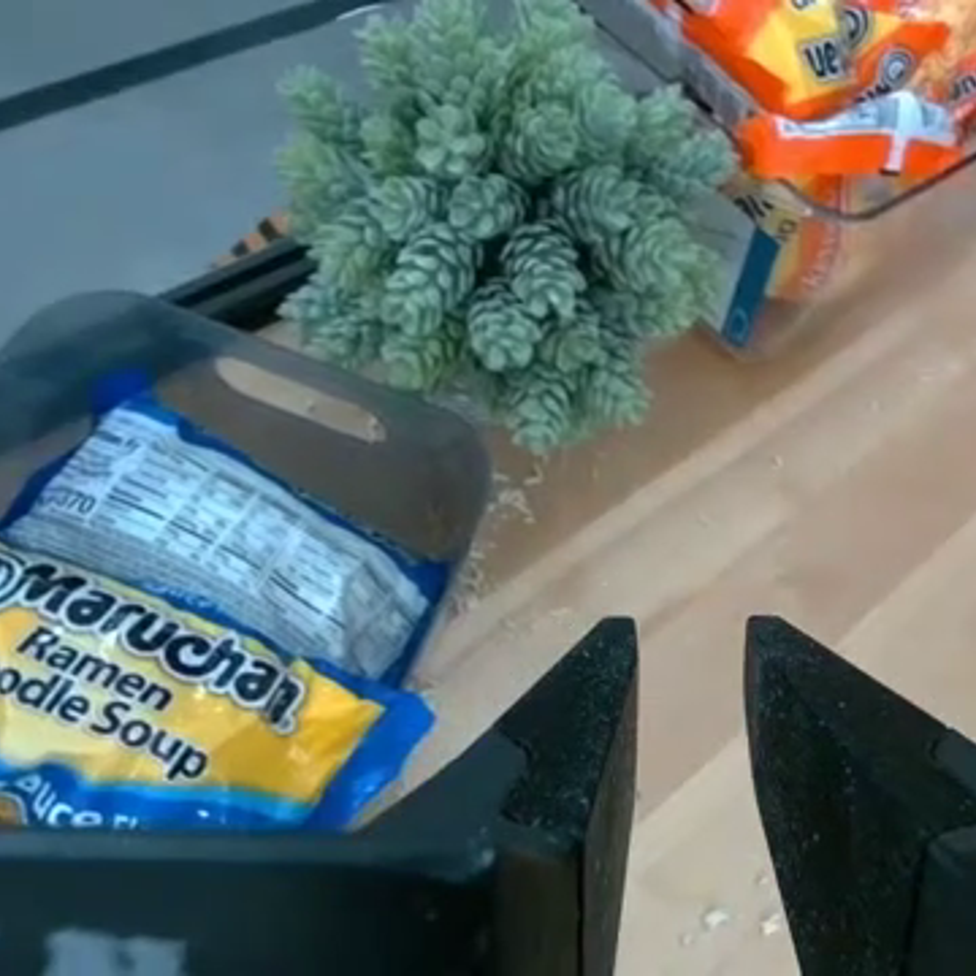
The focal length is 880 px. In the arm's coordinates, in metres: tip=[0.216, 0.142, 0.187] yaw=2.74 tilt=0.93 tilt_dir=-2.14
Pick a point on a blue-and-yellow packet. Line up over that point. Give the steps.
Blue-and-yellow packet: at (136, 652)
Where the gripper would land: (503, 891)
Error right in the picture ≈ -0.104 m
Error up in the picture ≈ 0.042 m
Picture right, in the arm's axes = (cos(yaw), sin(yaw)) = (cos(2.74), sin(2.74)) = (-0.920, 0.391)
Picture up, in the arm's axes = (-sin(yaw), cos(yaw)) = (-0.391, -0.920)
Move = error right × picture right + error up × picture up = -0.104 × (-0.920, 0.391) + 0.042 × (-0.391, -0.920) = (0.079, -0.079) m
Goal = tip + move = (0.216, 0.142) + (0.079, -0.079) = (0.295, 0.063) m
Distance to move = √(0.079² + (-0.079)²) = 0.112 m
Already lined up (within 0.02 m)? 0.112 ≥ 0.02, so no
